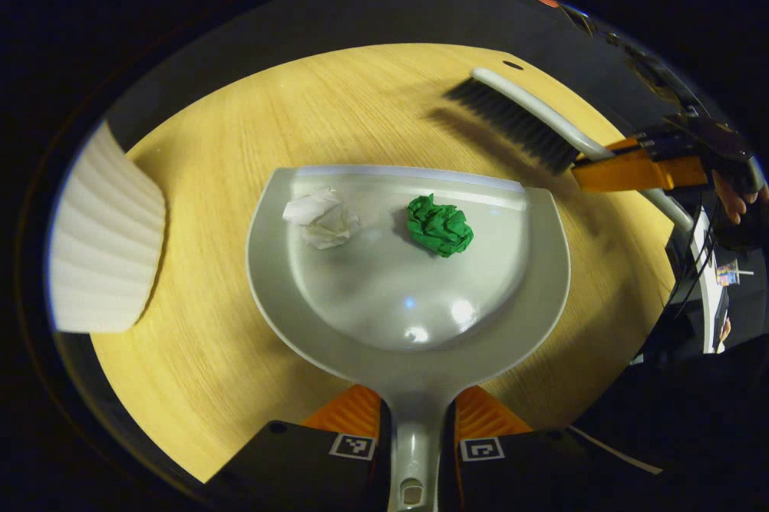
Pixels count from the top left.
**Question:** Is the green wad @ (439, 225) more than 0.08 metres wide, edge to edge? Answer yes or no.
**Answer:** No.

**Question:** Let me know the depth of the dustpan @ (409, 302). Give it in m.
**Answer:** From the lens, the dustpan @ (409, 302) is about 0.158 metres away.

